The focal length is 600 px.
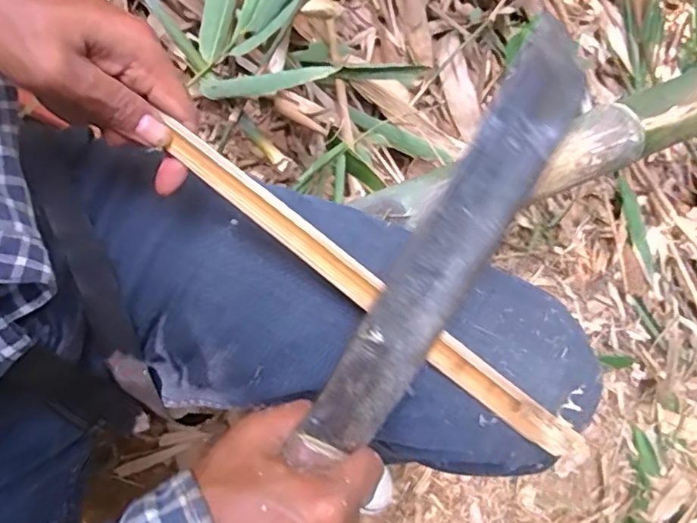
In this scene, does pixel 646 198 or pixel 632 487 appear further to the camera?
pixel 646 198

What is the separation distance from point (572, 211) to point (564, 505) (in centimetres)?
56.9

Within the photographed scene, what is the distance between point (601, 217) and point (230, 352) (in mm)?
1103

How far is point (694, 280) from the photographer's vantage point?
1.459 metres

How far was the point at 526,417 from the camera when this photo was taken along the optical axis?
0.328 metres

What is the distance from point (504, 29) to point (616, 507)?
0.929 m

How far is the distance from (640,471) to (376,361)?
1165 millimetres

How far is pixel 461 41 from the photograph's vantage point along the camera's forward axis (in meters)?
0.912

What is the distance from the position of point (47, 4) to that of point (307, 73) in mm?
337

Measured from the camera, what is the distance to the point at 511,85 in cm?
30.1

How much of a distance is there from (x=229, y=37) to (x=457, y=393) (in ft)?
1.710

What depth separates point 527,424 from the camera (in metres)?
0.329

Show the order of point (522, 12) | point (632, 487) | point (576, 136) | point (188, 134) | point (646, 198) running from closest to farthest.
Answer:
point (188, 134)
point (576, 136)
point (522, 12)
point (632, 487)
point (646, 198)

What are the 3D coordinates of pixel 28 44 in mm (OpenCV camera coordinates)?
(-142, -97, 265)

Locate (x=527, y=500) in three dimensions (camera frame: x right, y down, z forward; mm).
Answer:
(293, 390, 975)

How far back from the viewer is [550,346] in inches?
13.50

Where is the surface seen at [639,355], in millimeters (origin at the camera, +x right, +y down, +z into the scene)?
(631, 203, 1293)

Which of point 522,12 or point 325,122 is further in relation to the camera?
point 522,12

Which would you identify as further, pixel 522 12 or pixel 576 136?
pixel 522 12

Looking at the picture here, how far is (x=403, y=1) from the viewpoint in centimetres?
89.4

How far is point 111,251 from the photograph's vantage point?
375 millimetres

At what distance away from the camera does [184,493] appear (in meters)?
0.282

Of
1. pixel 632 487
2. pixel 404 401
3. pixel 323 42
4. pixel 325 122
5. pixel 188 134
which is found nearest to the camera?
pixel 188 134
